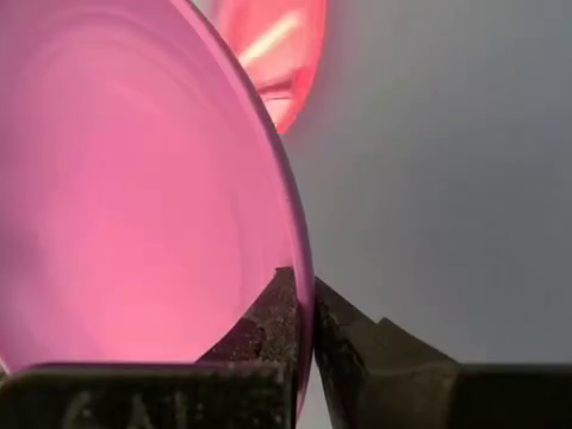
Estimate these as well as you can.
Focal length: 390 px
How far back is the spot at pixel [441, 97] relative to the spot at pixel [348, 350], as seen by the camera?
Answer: 11.0 cm
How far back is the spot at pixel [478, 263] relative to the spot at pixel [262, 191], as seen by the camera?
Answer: 5.9 cm
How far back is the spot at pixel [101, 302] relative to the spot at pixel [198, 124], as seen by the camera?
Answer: 4.3 cm
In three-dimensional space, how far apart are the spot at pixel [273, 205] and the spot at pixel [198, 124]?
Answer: 3.7 cm
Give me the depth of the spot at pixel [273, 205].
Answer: 10.8 cm
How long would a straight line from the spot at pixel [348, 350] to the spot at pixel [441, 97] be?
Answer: 14.6 cm
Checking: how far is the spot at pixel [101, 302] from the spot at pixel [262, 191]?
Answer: 10.0 cm
